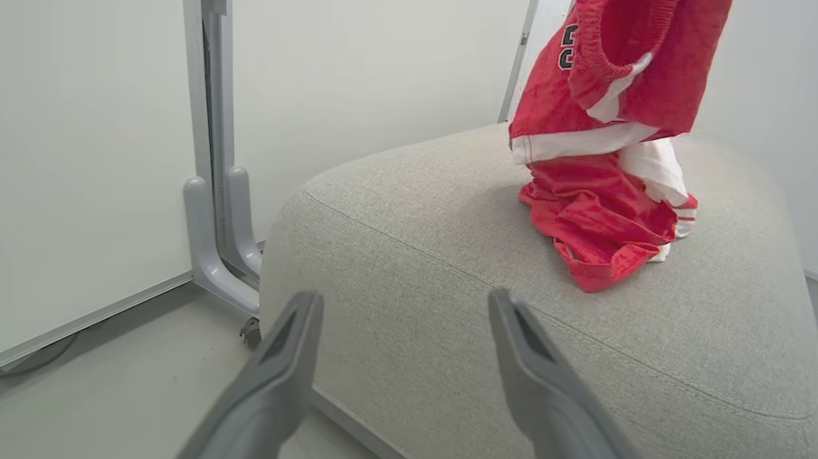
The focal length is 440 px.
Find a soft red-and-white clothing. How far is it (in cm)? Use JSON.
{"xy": [613, 90], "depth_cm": 31.0}
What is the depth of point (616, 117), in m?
0.34
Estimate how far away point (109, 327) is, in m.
0.71
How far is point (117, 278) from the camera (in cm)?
63.8
